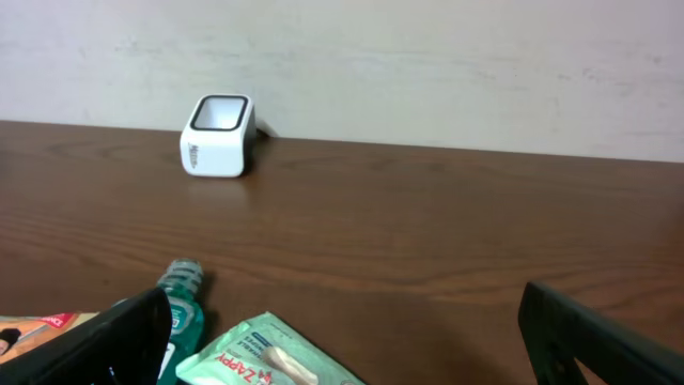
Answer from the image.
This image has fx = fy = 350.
If the packet located at (27, 332) stays put and the pale green pack located at (227, 364) is nudged so they separate, which way is the pale green pack located at (227, 364) nudged, left or right, as the camera sees it?

right

From the viewpoint of someone facing the lens, which side is the packet located at (27, 332) on when compared to the pale green pack located at (227, 364), right or left?

right

Gripper's trailing side when heading for the Listerine bottle located at (179, 282), camera view: right or left?

right

